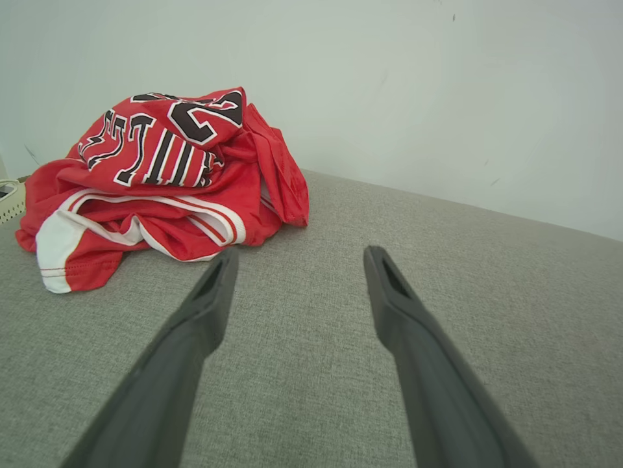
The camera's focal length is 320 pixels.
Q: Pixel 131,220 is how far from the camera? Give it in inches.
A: 9.0 inches
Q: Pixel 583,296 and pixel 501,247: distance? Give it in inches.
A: 3.2 inches
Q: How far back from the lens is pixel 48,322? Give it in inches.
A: 7.5 inches
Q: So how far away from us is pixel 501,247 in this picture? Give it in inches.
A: 13.6 inches
